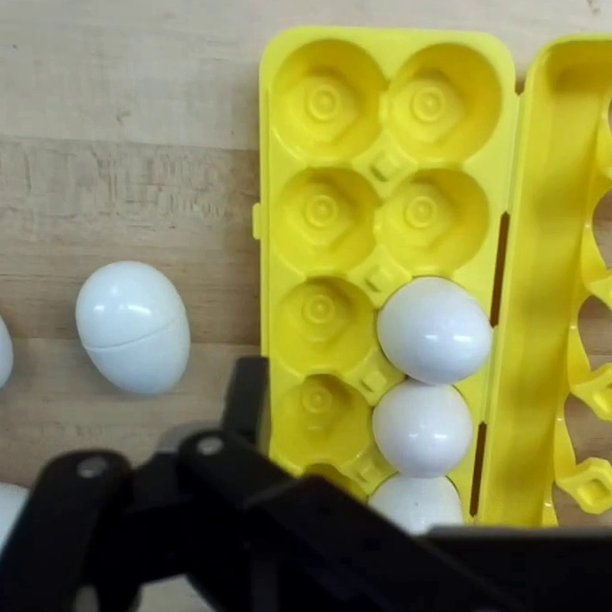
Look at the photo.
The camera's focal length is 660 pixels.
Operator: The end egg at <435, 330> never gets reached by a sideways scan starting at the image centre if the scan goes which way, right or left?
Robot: left
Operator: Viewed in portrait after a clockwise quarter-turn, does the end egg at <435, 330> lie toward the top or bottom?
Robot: bottom
